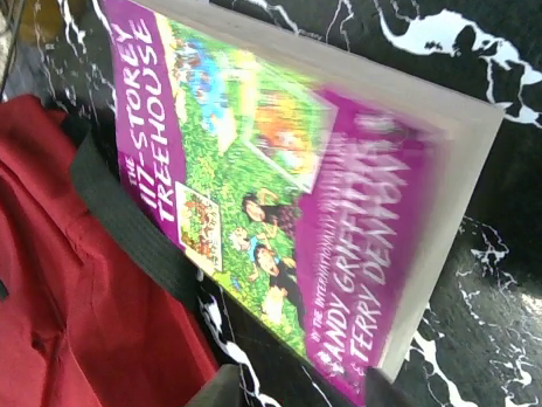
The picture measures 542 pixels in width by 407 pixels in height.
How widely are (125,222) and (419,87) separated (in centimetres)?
20.0

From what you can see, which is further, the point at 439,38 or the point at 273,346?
the point at 273,346

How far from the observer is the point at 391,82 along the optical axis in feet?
0.496

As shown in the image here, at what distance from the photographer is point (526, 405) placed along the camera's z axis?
56mm

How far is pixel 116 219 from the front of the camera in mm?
289

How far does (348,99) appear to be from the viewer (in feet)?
0.450

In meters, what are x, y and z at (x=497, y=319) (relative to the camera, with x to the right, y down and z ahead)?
(0.038, 0.019, 0.074)

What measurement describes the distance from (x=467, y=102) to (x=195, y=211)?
0.138 metres

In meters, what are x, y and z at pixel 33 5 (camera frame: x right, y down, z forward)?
(-0.200, -0.167, 0.390)

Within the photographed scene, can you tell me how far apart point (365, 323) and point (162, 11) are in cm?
15.5

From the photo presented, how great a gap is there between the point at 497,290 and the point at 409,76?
3.65 inches

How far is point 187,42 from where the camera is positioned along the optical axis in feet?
0.612

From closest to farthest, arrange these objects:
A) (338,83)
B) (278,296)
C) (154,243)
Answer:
(338,83), (278,296), (154,243)

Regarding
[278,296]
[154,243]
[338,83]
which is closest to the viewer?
[338,83]

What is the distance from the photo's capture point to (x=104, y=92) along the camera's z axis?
36.3cm

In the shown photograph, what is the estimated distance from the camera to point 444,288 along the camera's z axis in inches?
3.63

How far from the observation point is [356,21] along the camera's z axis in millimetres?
175

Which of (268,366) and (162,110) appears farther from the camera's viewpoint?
(268,366)

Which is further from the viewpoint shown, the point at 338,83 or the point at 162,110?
the point at 162,110

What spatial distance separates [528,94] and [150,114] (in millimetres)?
172

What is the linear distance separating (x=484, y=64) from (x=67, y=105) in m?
0.385

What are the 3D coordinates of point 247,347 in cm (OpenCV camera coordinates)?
(-1.6, 9.8, 32.0)

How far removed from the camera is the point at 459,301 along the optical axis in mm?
85
